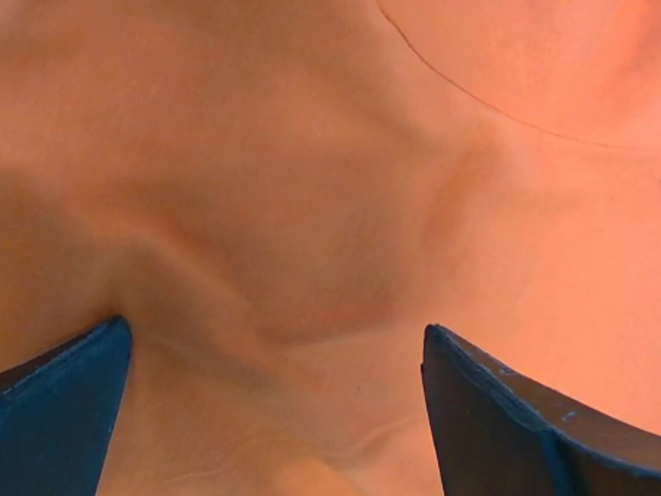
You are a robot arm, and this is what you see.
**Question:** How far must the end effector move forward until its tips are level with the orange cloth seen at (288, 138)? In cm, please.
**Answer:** Around 4.2cm forward.

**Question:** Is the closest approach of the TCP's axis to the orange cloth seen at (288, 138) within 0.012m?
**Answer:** No.

